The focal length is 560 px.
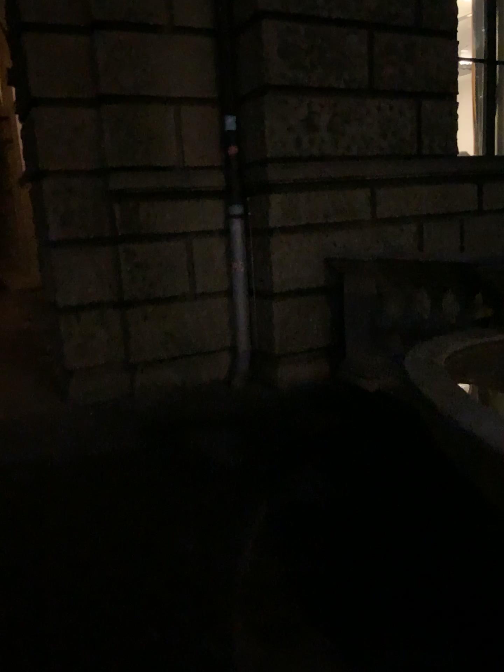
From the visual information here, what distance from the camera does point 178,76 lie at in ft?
14.1

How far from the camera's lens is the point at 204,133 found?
4461mm

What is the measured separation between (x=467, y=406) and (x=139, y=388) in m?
3.29

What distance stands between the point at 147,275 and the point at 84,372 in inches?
37.0

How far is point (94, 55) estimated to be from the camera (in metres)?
4.11

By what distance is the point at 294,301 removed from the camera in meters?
4.52

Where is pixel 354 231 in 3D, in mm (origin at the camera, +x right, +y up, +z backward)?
(861, 812, -4664)

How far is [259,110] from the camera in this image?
13.8 ft

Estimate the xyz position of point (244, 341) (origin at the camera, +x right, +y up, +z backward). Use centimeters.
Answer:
(-6, -11, -483)

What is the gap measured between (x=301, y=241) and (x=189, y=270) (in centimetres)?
95

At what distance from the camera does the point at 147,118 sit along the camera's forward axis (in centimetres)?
429

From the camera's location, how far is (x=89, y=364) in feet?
14.9

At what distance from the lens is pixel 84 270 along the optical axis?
14.3 feet

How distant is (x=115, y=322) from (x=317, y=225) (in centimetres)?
181

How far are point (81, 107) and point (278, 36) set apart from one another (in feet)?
5.10

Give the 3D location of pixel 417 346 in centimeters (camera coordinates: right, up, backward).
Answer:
(73, -8, -247)

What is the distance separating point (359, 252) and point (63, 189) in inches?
94.7

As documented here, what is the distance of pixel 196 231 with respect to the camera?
180 inches
